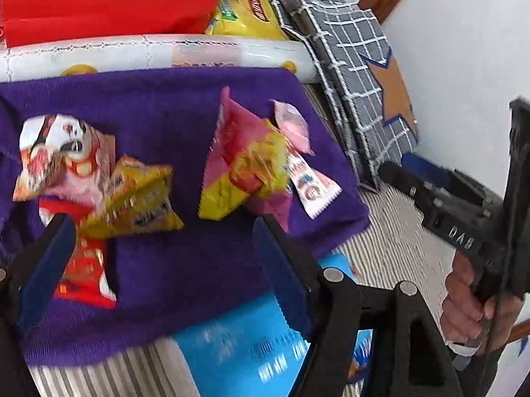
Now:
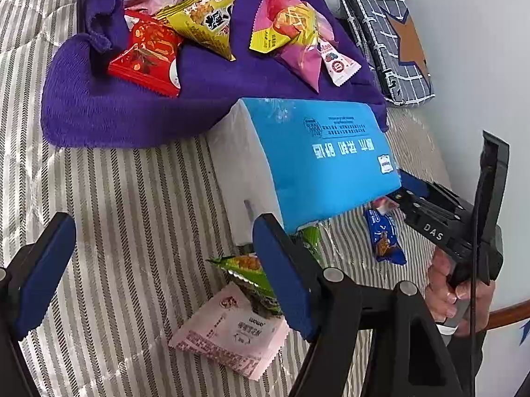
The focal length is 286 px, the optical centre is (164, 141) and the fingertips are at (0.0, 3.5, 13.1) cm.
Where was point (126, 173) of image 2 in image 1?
[80, 391]
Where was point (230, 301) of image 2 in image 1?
out of view
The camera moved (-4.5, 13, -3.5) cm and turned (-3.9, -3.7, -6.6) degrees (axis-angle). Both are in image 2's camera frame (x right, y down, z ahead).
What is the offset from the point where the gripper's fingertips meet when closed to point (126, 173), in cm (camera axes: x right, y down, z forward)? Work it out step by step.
In image 1: (80, 391)
Lens distortion: too large to triangulate
Depth ~ 18.9 cm
Right of the camera = (x - centre x) * depth / focal length = (126 - 164) * 18.9 / 286 = -2.5 cm
Down from the camera = (y - centre y) * depth / focal length = (173 - 141) * 18.9 / 286 = 2.1 cm
From the fingertips = (right, down, depth) - fingertips = (-2.5, 2.1, 18.9) - (0.0, 3.5, 13.1) = (-2.5, -1.4, 5.8) cm
Is that point where the fingertips would close? no
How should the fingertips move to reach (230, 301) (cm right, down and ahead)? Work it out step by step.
In image 1: out of view, so can't triangulate
Depth ~ 14.7 cm
Right of the camera ~ 3.9 cm
Down from the camera ~ 9.5 cm
From the fingertips = (right, down, depth) - fingertips = (3.9, 9.5, 14.7) - (0.0, 3.5, 13.1) = (3.9, 6.0, 1.6) cm
Is that point where the fingertips would close? no
